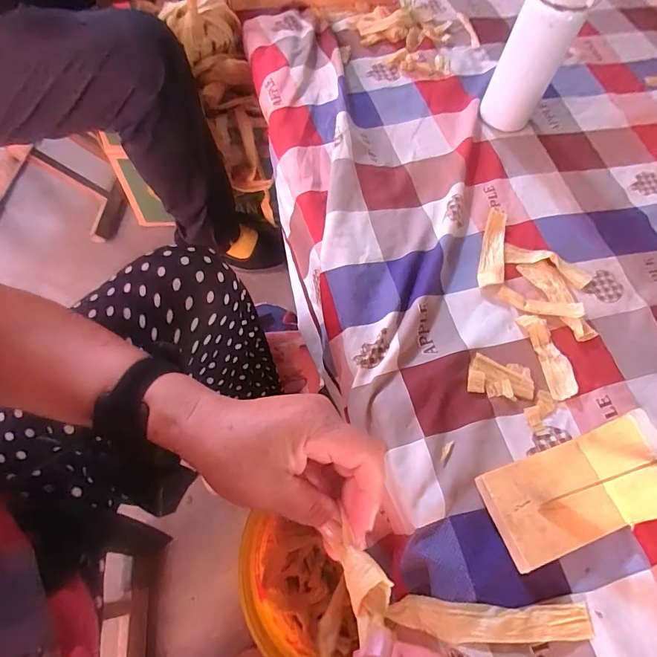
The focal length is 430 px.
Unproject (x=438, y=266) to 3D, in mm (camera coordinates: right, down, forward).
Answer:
(127, -71, 491)

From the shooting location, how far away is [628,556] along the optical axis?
353mm

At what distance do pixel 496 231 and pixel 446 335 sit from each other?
16.3 cm

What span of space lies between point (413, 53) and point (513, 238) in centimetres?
35.2

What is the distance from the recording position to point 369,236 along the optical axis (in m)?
0.507

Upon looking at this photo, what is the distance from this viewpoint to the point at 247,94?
72.7 centimetres

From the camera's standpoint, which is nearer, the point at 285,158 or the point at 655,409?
the point at 655,409

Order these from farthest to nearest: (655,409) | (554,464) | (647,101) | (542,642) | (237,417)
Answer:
1. (647,101)
2. (655,409)
3. (554,464)
4. (542,642)
5. (237,417)

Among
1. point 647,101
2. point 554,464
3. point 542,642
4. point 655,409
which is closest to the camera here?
point 542,642

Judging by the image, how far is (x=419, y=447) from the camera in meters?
0.392

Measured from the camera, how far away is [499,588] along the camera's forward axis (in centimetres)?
33.8

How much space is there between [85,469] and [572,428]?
446mm

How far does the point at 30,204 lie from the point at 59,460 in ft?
2.860

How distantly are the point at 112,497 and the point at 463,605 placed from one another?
0.304 meters

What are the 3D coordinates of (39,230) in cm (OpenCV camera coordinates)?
(-66.4, -22.4, 97.9)

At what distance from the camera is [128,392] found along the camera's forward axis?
1.194ft

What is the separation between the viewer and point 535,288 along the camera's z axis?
0.490 metres

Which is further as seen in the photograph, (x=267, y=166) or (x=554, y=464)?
(x=267, y=166)

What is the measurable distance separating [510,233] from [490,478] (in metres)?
0.308

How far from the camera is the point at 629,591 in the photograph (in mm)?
342

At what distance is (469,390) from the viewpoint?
0.422m

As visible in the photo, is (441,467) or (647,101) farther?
(647,101)

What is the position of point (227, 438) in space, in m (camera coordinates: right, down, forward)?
(-0.056, 0.061, 0.236)
